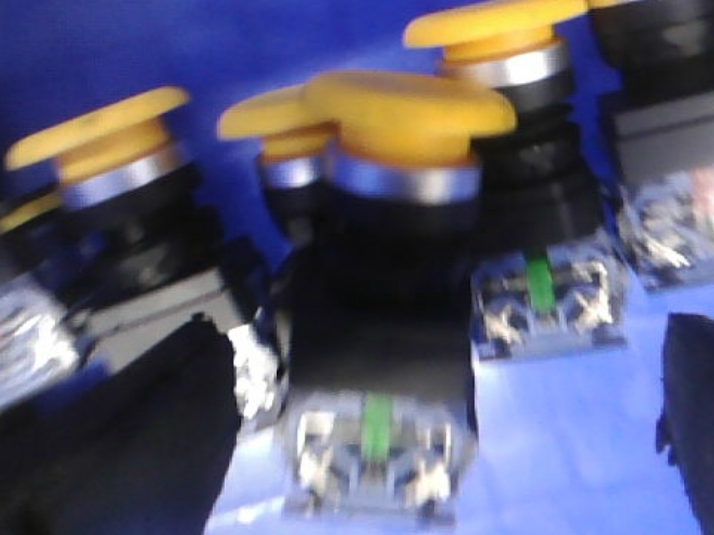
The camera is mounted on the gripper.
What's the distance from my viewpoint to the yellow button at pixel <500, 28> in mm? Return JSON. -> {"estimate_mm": 138}
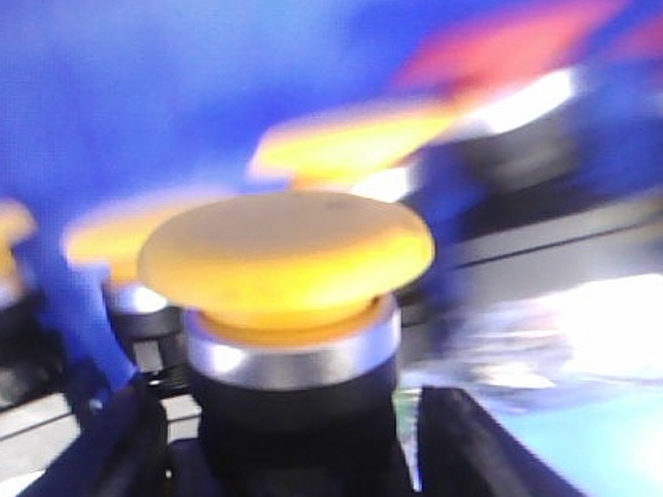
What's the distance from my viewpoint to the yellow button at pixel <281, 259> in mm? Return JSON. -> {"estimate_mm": 85}
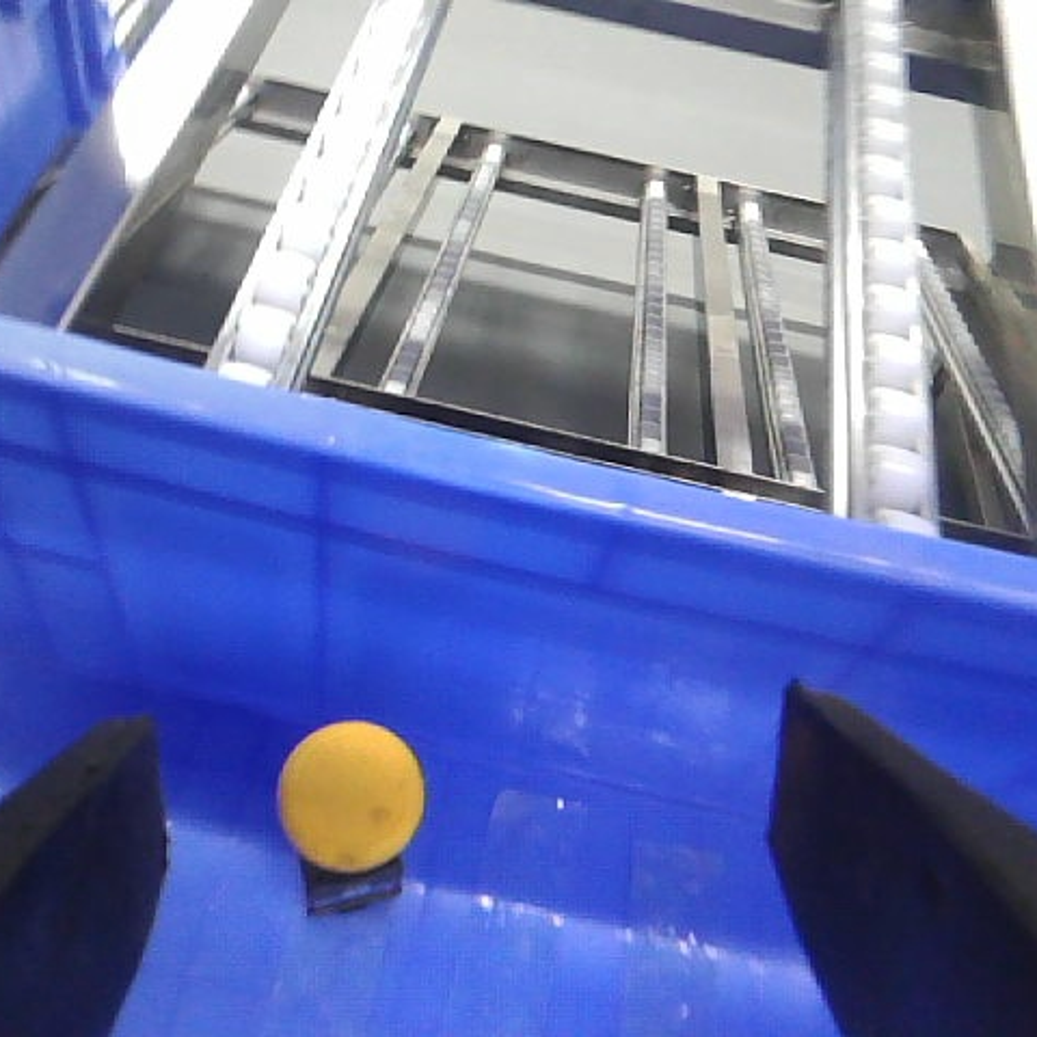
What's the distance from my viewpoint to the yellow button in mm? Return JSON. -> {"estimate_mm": 281}
